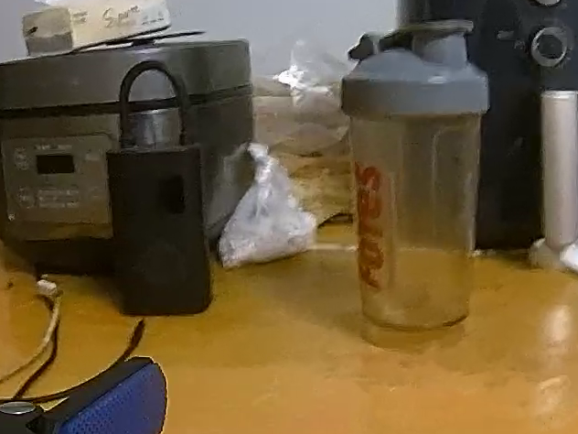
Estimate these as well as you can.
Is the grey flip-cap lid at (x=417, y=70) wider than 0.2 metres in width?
Nope

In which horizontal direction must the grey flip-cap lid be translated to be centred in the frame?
left

